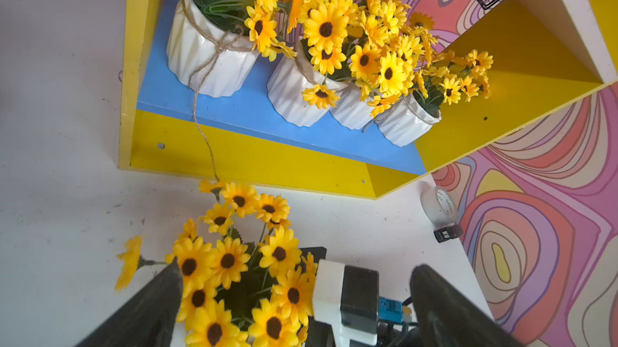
**Question:** If the camera had to face the white ribbed sunflower pot at (191,50) squarely, which way would it rotate, right or left?
**Answer:** left

**Question:** Measured horizontally, which side edge of the photo is a shorter distance from the white ribbed sunflower pot at (191,50): right or left?
**Answer:** left

**Question:** If the gripper sweeps from the far left of the camera view to the far right, does it pass the dangling twine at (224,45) before or after passing its current position?
**Answer:** before

